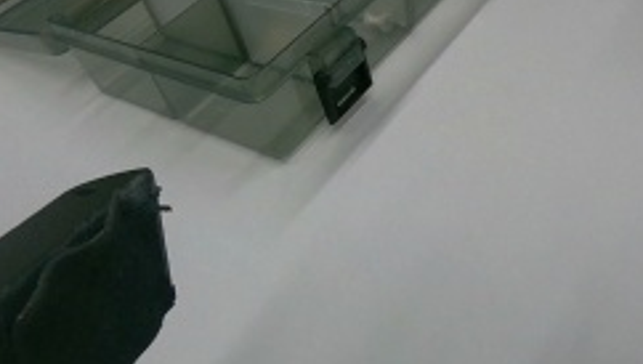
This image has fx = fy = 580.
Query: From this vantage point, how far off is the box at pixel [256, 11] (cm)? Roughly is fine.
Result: Looks like 25 cm.
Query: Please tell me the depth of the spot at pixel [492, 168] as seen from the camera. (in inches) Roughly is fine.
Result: Somewhere near 8 in.
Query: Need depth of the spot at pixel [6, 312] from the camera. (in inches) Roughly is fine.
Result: The depth is 3 in.
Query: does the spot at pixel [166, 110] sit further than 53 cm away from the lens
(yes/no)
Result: no
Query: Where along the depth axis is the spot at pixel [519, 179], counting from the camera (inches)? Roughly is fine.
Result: Approximately 8 in.
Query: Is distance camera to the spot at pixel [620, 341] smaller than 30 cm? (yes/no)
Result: yes
